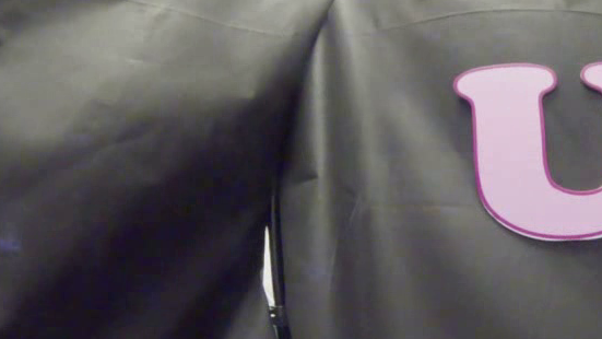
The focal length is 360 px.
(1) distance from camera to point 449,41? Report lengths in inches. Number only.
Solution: 19.3
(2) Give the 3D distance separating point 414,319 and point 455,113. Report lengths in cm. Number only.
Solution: 31.4
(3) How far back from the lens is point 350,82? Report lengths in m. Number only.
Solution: 0.520
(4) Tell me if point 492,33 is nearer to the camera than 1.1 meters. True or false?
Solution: True.
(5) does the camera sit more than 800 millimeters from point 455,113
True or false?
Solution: False.
